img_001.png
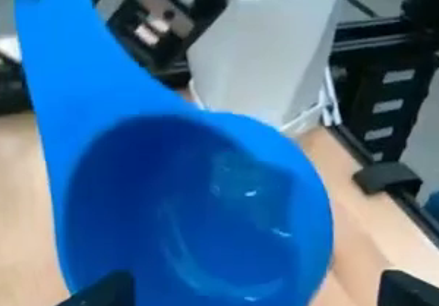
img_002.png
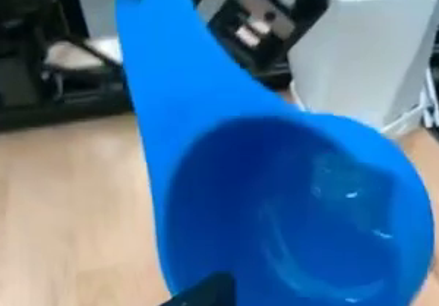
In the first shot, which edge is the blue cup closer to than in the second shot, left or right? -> left
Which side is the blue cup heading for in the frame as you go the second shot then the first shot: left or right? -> left
